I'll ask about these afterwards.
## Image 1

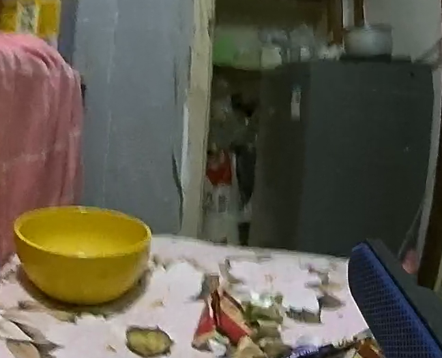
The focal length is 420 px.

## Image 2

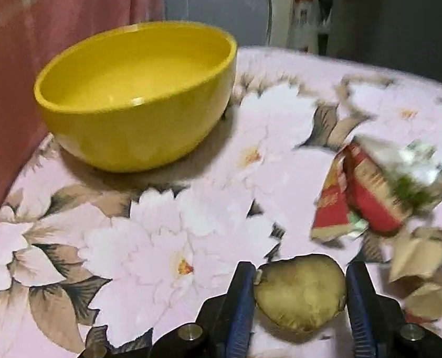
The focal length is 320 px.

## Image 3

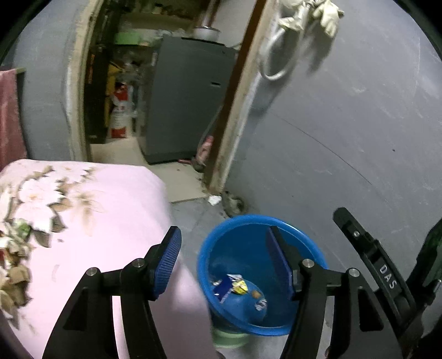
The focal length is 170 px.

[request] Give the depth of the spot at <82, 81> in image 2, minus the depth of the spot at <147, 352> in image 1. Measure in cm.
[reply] -8.3 cm
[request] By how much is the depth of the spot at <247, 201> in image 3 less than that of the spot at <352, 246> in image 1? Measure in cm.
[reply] 37.4 cm
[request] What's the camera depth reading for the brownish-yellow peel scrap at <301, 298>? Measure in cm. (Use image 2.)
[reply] 10.1 cm
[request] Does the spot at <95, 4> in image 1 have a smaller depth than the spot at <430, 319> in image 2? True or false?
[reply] false
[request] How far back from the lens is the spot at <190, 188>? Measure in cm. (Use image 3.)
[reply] 102.0 cm
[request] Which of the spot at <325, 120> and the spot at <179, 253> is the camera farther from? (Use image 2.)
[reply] the spot at <325, 120>
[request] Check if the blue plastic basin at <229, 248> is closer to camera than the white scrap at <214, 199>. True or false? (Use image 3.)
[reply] true
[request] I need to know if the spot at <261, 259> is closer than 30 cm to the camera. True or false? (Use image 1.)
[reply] false
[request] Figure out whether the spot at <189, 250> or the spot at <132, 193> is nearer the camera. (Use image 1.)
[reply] the spot at <189, 250>
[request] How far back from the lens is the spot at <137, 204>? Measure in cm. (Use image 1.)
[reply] 83.5 cm
